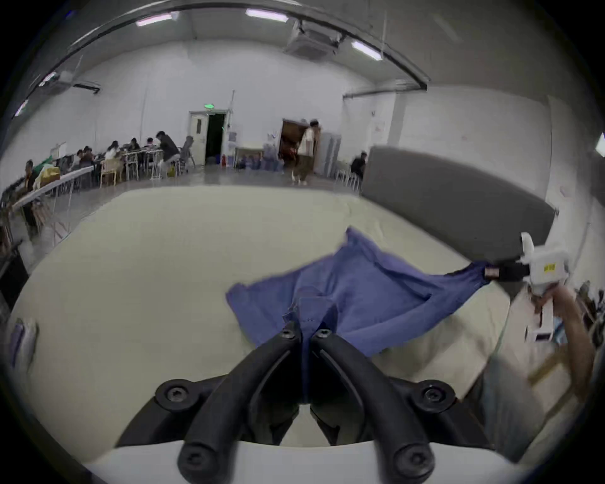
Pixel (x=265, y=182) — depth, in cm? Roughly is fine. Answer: 420cm
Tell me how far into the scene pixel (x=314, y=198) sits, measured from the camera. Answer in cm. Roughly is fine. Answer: 121cm
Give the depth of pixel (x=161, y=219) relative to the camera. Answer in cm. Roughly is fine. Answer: 58cm
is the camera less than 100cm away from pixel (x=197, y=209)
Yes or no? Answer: yes
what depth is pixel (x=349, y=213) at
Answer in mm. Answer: 1019mm
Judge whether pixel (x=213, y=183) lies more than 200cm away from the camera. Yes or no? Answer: yes
